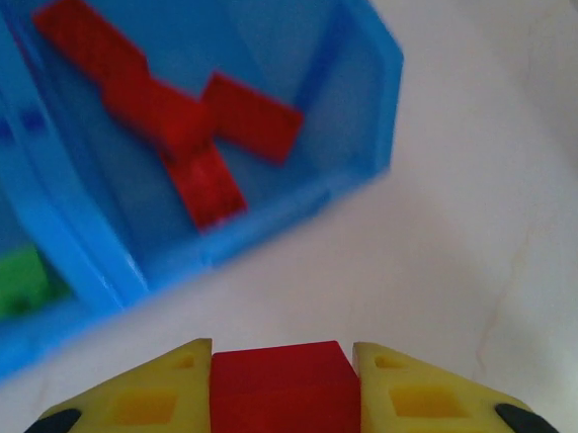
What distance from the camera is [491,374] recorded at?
26.2 cm

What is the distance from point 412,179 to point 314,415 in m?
0.234

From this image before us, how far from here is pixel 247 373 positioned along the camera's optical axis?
8.1 cm

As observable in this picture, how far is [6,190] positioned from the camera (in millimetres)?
125

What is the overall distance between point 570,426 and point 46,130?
1.128 feet

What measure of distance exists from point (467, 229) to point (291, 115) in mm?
149

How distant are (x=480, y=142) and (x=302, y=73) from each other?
160mm

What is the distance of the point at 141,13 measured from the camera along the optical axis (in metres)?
0.273

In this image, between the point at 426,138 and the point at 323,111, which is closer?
the point at 323,111

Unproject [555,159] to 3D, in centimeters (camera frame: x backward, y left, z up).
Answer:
(-32.0, -21.3, 4.6)

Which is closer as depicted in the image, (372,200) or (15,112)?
(15,112)

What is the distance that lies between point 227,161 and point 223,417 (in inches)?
7.81

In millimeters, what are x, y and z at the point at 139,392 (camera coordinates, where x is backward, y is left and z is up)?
(-70, 27, -32)

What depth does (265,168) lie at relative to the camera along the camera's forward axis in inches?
10.28

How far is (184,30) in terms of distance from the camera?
0.277 metres

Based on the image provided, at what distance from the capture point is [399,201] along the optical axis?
0.280m

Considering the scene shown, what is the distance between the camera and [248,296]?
0.242 meters

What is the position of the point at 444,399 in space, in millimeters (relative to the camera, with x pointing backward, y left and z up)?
(-70, -27, -32)

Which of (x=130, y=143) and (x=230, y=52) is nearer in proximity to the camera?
(x=130, y=143)

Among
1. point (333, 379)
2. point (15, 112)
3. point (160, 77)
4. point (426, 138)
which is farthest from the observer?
point (426, 138)

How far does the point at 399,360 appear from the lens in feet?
0.265

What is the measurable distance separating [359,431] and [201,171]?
0.606 feet

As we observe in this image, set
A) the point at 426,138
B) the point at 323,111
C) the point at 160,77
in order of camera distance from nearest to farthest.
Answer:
1. the point at 323,111
2. the point at 160,77
3. the point at 426,138
